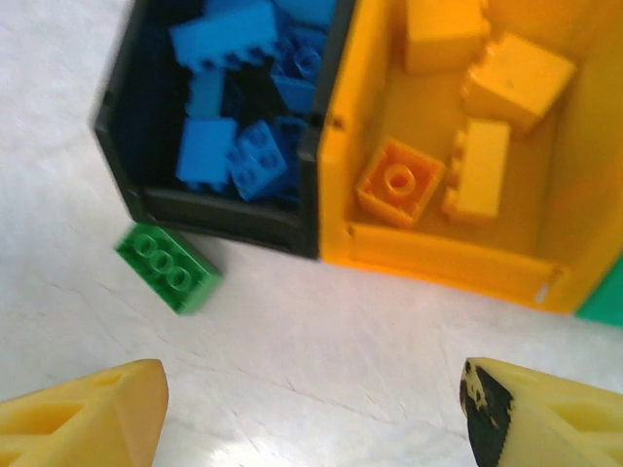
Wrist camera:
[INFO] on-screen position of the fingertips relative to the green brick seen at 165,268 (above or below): Below.
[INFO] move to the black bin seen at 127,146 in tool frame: Left by 10 centimeters, up by 2 centimeters, forward by 14 centimeters.
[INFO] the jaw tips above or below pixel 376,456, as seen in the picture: Above.
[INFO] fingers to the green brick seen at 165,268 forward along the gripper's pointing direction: 13 centimeters.
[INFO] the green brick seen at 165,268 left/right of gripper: Left.
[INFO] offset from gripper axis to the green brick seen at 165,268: Left by 9 centimeters, down by 5 centimeters.
